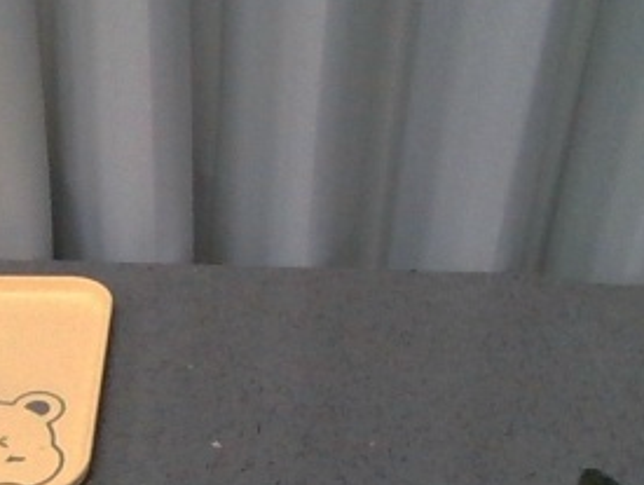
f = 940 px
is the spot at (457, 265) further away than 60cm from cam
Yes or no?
yes
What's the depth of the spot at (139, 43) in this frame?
About 63.3cm from the camera.
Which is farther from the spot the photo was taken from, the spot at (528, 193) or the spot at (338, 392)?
It would be the spot at (528, 193).
